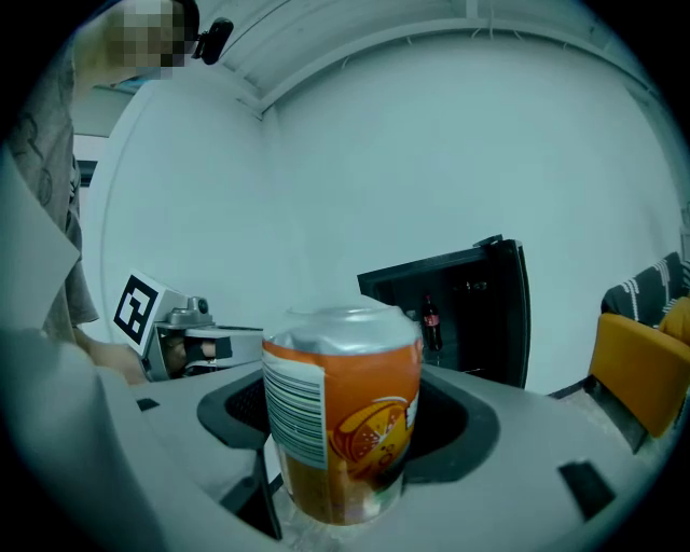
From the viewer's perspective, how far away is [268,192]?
3.301ft

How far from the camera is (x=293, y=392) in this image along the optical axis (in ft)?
0.20

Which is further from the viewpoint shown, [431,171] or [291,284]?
[291,284]

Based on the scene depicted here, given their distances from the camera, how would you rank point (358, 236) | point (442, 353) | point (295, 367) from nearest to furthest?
point (295, 367) → point (442, 353) → point (358, 236)

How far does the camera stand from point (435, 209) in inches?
28.18

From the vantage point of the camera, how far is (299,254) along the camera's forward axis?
992 millimetres

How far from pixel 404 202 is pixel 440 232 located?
0.771ft

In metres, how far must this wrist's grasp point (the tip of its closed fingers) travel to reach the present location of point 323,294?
0.85

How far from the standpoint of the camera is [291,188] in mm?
984

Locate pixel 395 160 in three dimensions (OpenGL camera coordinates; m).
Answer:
(0.271, 0.638, -0.761)

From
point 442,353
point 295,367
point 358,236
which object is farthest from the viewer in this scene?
point 358,236

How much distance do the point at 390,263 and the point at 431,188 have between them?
446mm

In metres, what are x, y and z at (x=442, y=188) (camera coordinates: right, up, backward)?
(0.488, 0.445, -0.690)

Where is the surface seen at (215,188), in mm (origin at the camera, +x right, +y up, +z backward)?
(-694, 471, -666)

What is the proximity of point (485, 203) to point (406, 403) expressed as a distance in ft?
3.14

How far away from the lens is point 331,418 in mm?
59

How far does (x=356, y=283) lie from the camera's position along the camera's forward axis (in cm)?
88.1

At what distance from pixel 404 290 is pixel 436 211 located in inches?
16.72

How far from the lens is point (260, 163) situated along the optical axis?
97.1cm

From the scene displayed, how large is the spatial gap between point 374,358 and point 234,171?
1200 mm

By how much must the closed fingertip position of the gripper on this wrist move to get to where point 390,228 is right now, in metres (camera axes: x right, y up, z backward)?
(0.239, 0.303, -0.695)

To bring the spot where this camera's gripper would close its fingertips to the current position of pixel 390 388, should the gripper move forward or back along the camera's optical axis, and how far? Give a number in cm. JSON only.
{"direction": "back", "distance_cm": 4.3}

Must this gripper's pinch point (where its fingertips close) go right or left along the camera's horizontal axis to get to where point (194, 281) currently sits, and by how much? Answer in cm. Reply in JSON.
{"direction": "left", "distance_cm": 63.1}

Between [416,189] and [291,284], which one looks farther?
[291,284]

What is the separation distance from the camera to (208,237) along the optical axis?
24.52 inches

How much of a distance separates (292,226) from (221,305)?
0.62 metres
